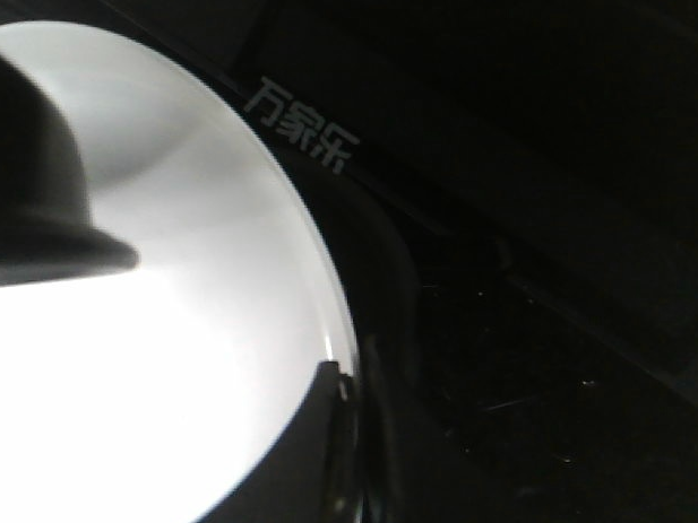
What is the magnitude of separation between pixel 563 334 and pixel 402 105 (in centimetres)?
9.7

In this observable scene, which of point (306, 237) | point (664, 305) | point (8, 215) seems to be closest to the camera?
point (8, 215)

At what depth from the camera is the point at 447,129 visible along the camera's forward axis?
195mm

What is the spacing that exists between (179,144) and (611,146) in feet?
0.46

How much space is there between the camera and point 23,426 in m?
0.17

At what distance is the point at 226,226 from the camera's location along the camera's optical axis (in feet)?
0.50

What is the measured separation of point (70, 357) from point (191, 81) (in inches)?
3.55

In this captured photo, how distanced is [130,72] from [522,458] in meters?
0.17

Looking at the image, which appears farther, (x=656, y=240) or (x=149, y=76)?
(x=656, y=240)

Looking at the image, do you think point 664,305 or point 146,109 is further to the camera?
point 664,305

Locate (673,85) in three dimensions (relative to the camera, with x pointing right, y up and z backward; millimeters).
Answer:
(106, 58, -183)

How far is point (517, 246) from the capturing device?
0.634ft

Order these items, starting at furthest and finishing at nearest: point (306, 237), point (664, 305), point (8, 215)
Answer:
point (664, 305), point (306, 237), point (8, 215)

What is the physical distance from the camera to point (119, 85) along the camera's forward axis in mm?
150

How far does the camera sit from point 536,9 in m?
0.19

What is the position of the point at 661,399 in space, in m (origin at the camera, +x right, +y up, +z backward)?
(0.102, -0.045, -0.186)

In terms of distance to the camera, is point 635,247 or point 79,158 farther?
point 635,247

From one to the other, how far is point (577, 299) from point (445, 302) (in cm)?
4.4

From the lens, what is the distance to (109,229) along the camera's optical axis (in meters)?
0.16

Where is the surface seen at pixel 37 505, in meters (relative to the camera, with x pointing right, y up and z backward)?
(-0.092, -0.072, -0.167)

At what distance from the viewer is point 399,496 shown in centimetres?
6.9

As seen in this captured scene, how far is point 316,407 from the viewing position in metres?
0.10

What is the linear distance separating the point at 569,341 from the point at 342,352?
9.3 cm
